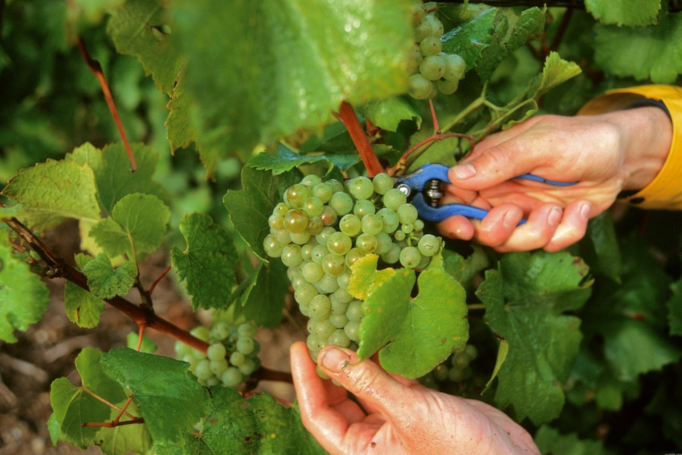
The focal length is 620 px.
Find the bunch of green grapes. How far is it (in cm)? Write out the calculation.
Location: (341, 242)
Opposite edges: (308, 347), (385, 174)
Apparent size = √((385 − 308)² + (347 − 174)²) = 189 px
Real size ≈ 11.5 cm
Distance = focal length × real size ÷ apparent size = 620 × 11.5 ÷ 189 = 37.7 cm
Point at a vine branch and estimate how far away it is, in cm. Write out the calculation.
Location: (107, 98)
Opposite edges: (81, 36), (136, 170)
Apparent size = √((136 − 81)² + (170 − 36)²) = 145 px
Real size ≈ 10.5 cm
Distance = focal length × real size ÷ apparent size = 620 × 10.5 ÷ 145 = 44.9 cm
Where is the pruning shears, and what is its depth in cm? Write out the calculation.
Location: (434, 192)
Opposite edges: (395, 187), (576, 183)
Apparent size = √((576 − 395)² + (187 − 183)²) = 181 px
Real size ≈ 12.8 cm
Distance = focal length × real size ÷ apparent size = 620 × 12.8 ÷ 181 = 43.8 cm
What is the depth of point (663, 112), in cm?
53.7
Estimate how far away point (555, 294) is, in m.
0.481
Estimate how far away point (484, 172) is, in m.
0.437
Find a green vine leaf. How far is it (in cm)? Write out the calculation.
Location: (535, 327)
Opposite edges: (534, 422), (538, 252)
Apparent size = √((538 − 534)² + (422 − 252)²) = 170 px
Real size ≈ 13.1 cm
Distance = focal length × real size ÷ apparent size = 620 × 13.1 ÷ 170 = 47.8 cm
